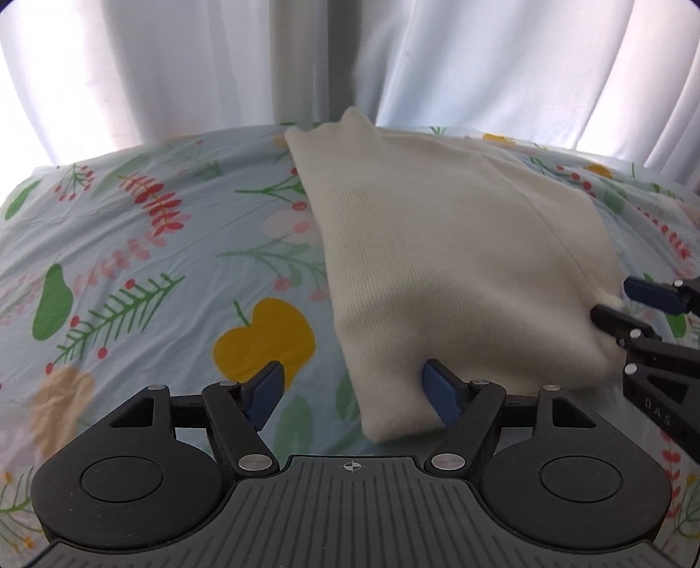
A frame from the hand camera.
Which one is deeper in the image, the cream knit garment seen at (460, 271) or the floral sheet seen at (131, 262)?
The floral sheet
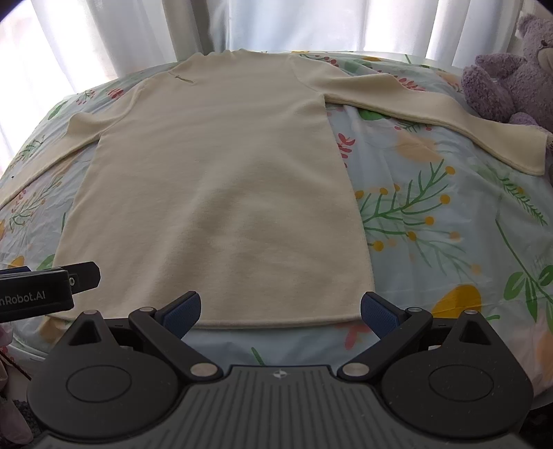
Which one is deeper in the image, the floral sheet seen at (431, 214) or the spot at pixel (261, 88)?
The spot at pixel (261, 88)
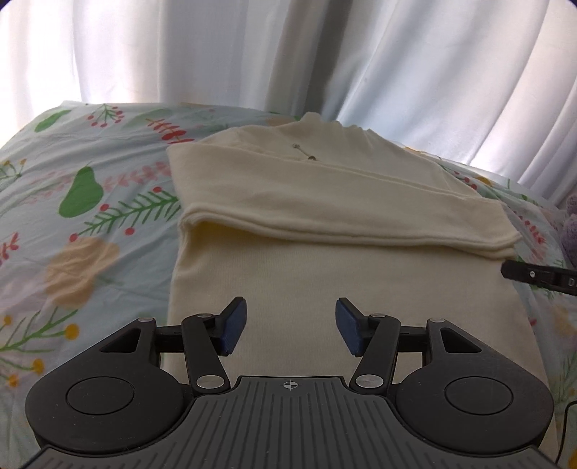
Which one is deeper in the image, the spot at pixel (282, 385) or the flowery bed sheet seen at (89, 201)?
The flowery bed sheet seen at (89, 201)
